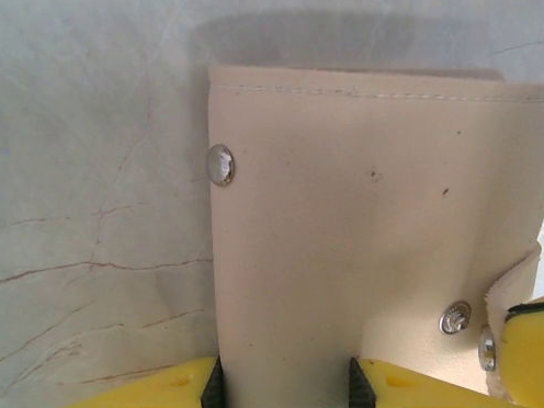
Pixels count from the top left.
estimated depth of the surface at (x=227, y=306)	3.1 in.
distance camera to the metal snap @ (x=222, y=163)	2.8 in.
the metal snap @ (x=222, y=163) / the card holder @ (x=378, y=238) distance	1.2 in.
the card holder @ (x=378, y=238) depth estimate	3.1 in.
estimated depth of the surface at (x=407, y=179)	3.0 in.
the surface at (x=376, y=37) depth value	3.5 in.
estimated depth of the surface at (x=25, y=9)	2.5 in.
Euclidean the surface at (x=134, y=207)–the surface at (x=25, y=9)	1.3 in.
